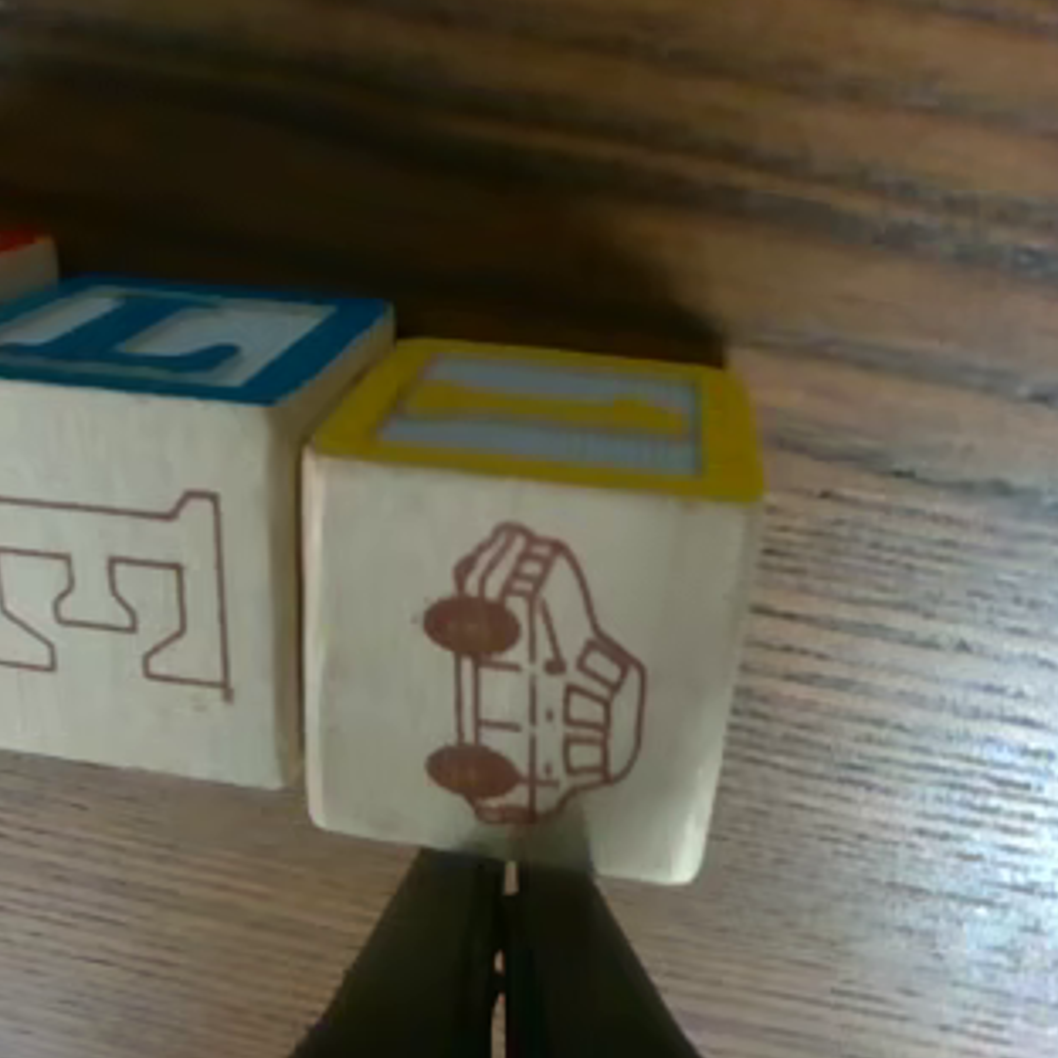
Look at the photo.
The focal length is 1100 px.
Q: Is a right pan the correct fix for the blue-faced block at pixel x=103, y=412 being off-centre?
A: no
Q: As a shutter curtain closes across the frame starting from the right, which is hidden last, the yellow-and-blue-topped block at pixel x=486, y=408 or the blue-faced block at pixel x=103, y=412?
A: the blue-faced block
